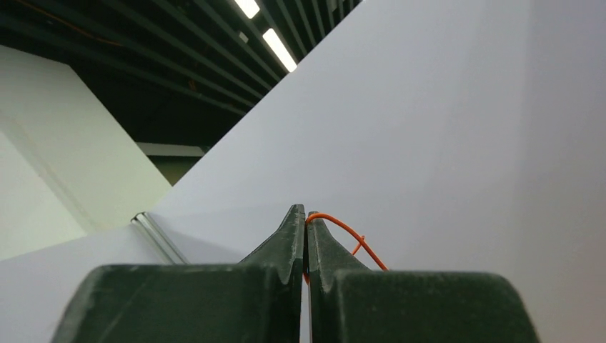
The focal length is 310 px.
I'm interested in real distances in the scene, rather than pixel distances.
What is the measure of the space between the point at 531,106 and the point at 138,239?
0.904 m

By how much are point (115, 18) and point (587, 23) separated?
192.3 cm

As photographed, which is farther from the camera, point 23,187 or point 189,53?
point 189,53

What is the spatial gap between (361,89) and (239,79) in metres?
2.547

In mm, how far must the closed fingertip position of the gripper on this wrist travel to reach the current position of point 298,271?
74

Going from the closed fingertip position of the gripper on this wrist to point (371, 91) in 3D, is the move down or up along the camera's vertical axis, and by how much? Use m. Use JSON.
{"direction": "up", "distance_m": 0.202}

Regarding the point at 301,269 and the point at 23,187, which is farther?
the point at 23,187

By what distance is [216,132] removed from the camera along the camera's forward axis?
11.465ft

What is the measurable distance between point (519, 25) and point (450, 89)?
0.606 feet

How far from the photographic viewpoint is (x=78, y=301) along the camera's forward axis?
0.106 feet

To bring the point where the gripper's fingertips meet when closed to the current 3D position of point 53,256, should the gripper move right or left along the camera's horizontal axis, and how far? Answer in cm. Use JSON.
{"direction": "left", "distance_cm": 43.1}

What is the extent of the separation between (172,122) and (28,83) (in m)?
1.551

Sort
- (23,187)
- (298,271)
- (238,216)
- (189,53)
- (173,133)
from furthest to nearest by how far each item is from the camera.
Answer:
(173,133), (189,53), (23,187), (238,216), (298,271)

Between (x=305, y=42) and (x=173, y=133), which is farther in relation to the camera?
(x=305, y=42)

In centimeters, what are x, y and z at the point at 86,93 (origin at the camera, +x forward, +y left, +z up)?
(144.7, 105.5, 38.3)

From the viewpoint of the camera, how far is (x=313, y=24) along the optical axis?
3126mm

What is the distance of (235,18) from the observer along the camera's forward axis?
7.452ft

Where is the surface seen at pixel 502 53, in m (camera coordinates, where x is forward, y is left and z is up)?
(0.636, -0.404, 0.252)

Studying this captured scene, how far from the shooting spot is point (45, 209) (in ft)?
3.003

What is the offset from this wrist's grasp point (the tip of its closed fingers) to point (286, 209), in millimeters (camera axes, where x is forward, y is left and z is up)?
(575, 51, -64)

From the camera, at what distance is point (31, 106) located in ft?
3.622

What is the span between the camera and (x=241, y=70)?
290.5 cm

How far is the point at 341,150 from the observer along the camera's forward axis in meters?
0.697

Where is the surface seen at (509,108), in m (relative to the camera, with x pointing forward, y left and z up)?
(0.641, -0.421, 0.139)

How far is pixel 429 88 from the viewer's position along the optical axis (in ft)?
2.169

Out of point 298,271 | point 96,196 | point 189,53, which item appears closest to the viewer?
point 298,271

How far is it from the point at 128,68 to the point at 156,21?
0.329 m
